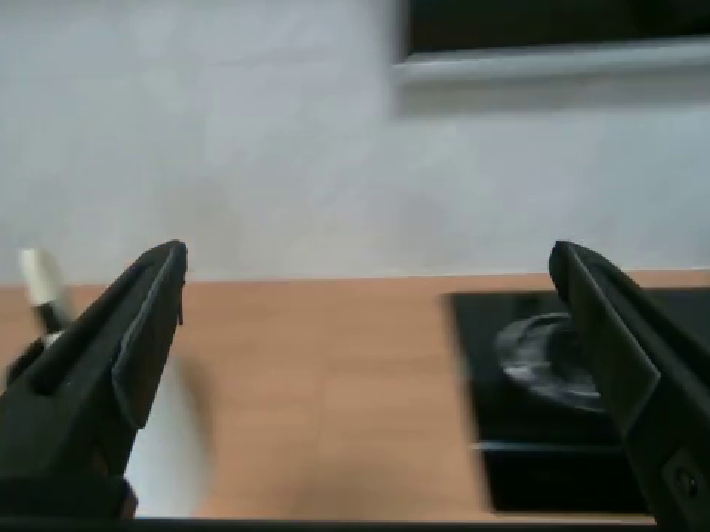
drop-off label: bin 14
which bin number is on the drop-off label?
The drop-off label says bin 14.
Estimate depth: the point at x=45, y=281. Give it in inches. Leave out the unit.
14.9
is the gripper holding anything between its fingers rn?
no, it's empty
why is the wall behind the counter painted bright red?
it isn't, it's pale grey/white
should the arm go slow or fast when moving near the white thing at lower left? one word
slow
